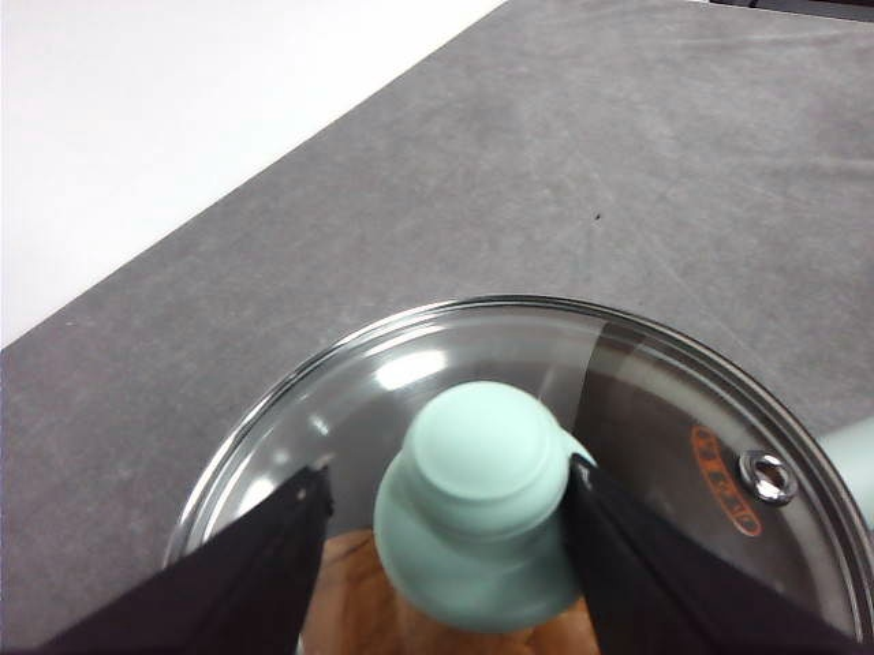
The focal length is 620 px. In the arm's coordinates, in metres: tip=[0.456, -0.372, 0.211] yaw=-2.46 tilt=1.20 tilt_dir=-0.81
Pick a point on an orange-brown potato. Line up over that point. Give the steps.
Orange-brown potato: pixel (358, 601)
Where the gripper would land: (452, 476)
Error right in the image ≈ -0.028 m
Error up in the image ≈ -0.009 m
Image right, in the arm's axes = (cos(yaw), sin(yaw)) = (cos(-2.46), sin(-2.46)) = (-0.777, -0.630)
Image up, in the arm's axes = (-sin(yaw), cos(yaw)) = (0.630, -0.777)
Move = error right · image right + error up · image up = -0.028 · (-0.777, -0.630) + (-0.009) · (0.630, -0.777) = (0.016, 0.025) m
Goal = tip + move = (0.456, -0.372) + (0.016, 0.025) = (0.472, -0.347) m
Distance to move = √(0.016² + 0.025²) = 0.030 m
Already lined up (within 0.02 m)? 0.030 ≥ 0.02, so no
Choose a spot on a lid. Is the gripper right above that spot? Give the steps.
Lid: pixel (656, 411)
Where the gripper would land: (452, 476)
Error right in the image ≈ 0.050 m
Error up in the image ≈ 0.039 m
Image right, in the arm's axes = (cos(yaw), sin(yaw)) = (cos(-2.46), sin(-2.46)) = (-0.777, -0.630)
Image up, in the arm's axes = (-sin(yaw), cos(yaw)) = (0.630, -0.777)
Move = error right · image right + error up · image up = 0.050 · (-0.777, -0.630) + 0.039 · (0.630, -0.777) = (-0.014, -0.062) m
Goal = tip + move = (0.456, -0.372) + (-0.014, -0.062) = (0.442, -0.434) m
Distance to move = √((-0.014)² + (-0.062)²) = 0.064 m
Lined up (within 0.02 m)? 0.064 ≥ 0.02, so no
